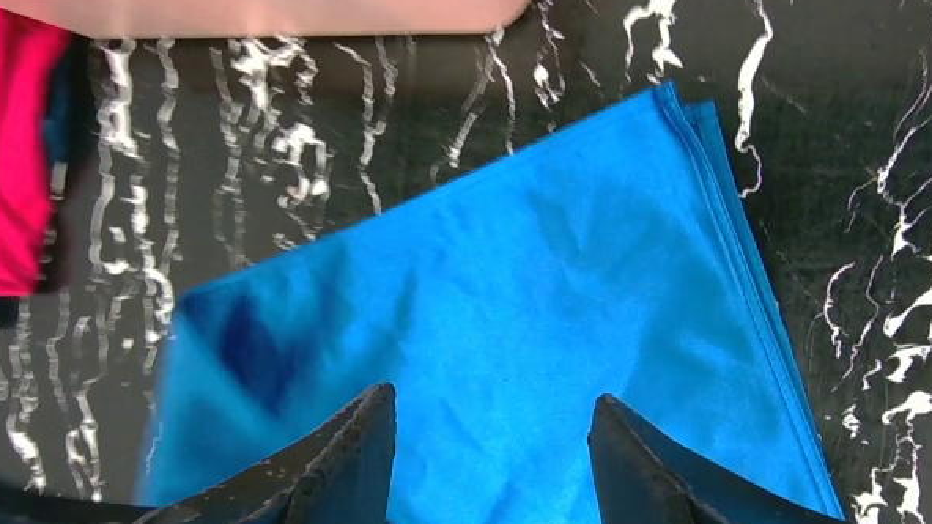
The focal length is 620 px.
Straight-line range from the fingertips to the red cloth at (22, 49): 38.4 cm.
